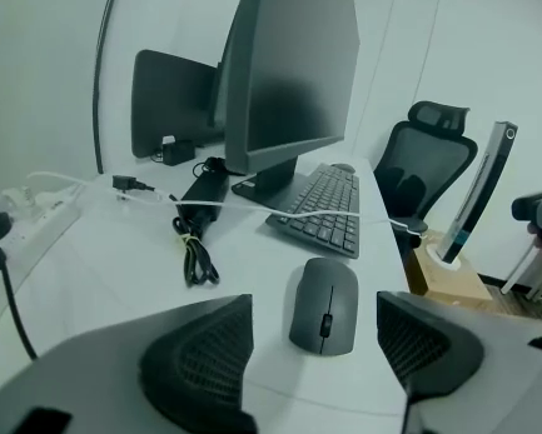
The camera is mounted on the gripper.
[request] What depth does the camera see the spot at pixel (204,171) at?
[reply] Looks like 14.2 inches.
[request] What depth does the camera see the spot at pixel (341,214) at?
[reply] Looks like 12.0 inches.
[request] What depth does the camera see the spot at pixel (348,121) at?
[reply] Looks like 43.4 inches.
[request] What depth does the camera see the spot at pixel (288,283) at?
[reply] Looks like 8.1 inches.
